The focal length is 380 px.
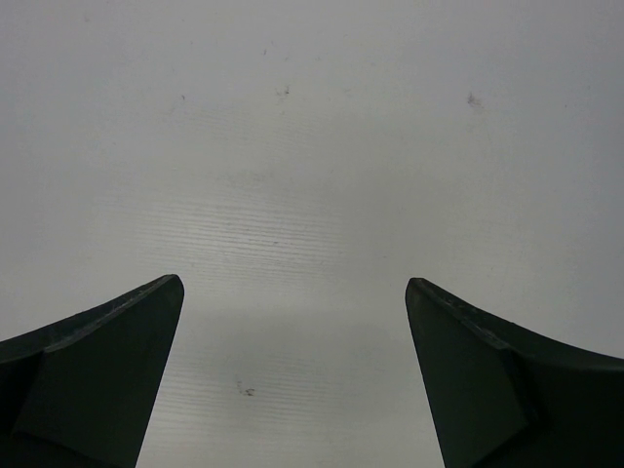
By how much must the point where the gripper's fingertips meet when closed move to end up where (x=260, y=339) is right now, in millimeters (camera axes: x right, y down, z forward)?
(-35, 69, 180)

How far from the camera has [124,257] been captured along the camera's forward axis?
0.321 metres

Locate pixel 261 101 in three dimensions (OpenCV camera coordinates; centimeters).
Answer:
(-4.3, -13.0, 35.5)

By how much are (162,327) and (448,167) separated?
0.326 m

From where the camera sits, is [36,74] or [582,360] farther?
[36,74]

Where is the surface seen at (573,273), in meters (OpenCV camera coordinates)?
(0.270, 0.033, 0.382)

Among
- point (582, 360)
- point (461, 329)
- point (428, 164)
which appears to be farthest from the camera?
point (428, 164)

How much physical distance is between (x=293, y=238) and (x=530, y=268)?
238 mm

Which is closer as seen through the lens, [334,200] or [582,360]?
[582,360]

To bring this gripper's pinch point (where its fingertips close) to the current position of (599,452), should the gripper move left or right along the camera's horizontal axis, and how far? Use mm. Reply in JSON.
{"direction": "right", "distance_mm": 49}

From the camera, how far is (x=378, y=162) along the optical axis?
36.5 cm

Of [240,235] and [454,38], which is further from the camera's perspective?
[454,38]

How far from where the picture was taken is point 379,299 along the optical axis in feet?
1.146

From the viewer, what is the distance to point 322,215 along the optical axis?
1.150 ft

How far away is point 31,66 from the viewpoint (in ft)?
1.079

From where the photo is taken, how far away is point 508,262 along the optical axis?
37.3 cm

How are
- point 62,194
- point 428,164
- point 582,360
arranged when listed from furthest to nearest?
point 428,164 > point 62,194 > point 582,360

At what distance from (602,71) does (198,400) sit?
0.536 meters

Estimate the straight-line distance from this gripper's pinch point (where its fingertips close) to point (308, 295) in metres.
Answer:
0.193

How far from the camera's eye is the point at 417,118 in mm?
376

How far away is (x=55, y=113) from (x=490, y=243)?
1.370 ft

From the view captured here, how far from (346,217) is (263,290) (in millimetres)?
100

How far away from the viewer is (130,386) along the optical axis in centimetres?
10.8

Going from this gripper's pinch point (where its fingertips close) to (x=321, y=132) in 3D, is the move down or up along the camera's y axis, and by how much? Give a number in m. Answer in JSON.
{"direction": "up", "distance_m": 0.120}

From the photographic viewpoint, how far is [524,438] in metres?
0.070

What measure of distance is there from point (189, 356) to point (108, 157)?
0.185 m

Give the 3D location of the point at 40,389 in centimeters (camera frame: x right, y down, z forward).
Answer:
(-5.1, 2.9, 7.2)
